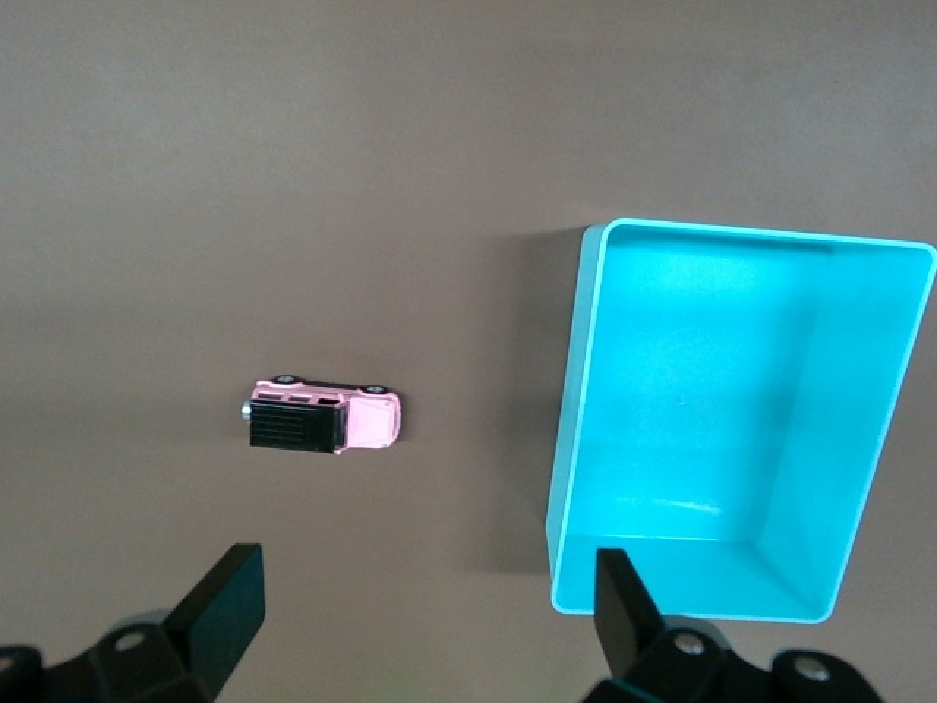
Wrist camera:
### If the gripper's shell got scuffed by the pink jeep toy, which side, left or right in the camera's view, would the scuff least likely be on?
right

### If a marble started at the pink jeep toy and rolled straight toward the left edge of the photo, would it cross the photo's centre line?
no

